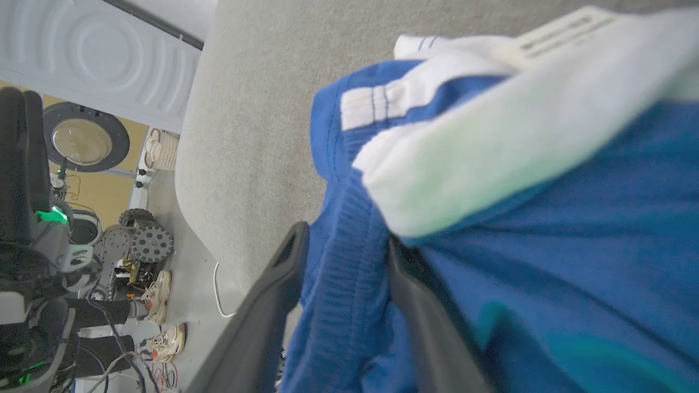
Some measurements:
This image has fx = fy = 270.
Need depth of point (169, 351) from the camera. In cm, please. 121.8
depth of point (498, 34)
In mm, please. 106
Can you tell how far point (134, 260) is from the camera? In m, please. 1.529
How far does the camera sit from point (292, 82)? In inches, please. 8.7
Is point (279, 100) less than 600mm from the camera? Yes.
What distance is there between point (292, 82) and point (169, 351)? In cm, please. 147.4
